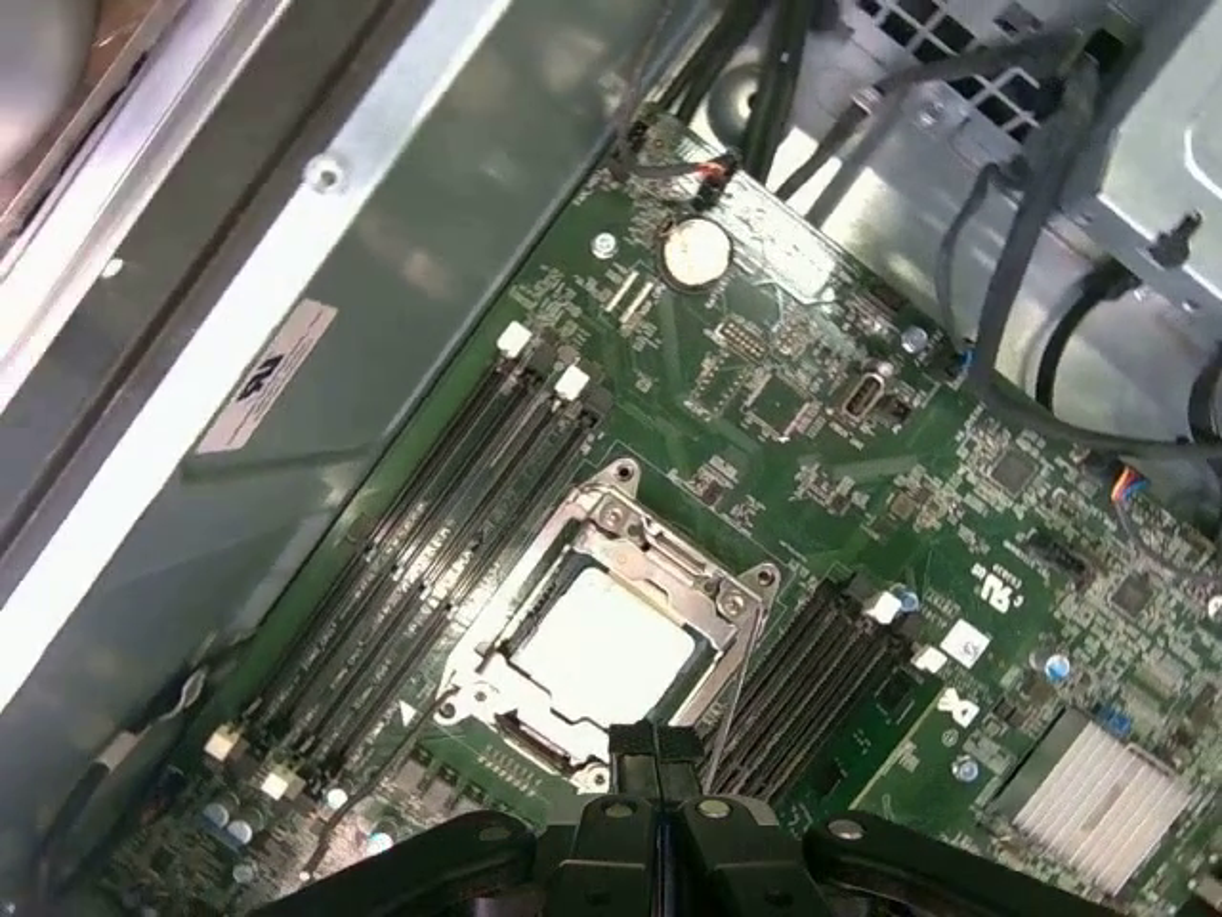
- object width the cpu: 4.5 cm.
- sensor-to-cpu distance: 23.4 cm.
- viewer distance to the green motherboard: 24.0 cm.
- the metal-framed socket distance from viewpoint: 23.6 cm.
